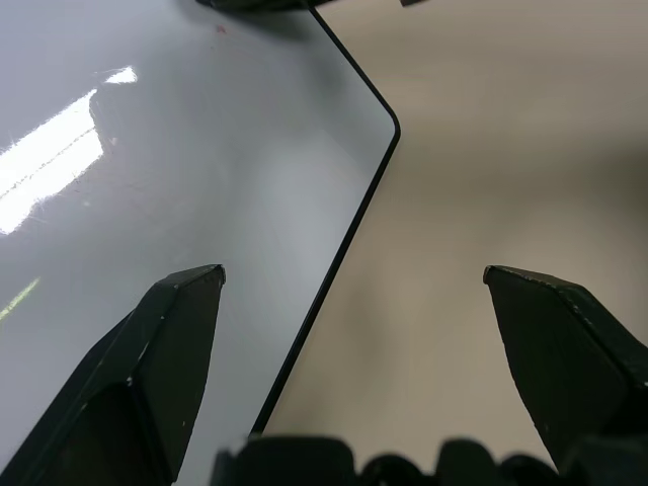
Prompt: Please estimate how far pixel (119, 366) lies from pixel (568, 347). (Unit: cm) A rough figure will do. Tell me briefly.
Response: The distance of pixel (119, 366) from pixel (568, 347) is about 8 cm.

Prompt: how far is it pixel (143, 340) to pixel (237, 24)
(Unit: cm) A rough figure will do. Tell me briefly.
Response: Pixel (237, 24) lies at a distance from pixel (143, 340) of about 16 cm.

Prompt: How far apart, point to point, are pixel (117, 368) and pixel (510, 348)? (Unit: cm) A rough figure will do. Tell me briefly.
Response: Measured point to point, pixel (117, 368) and pixel (510, 348) are 8 cm apart.

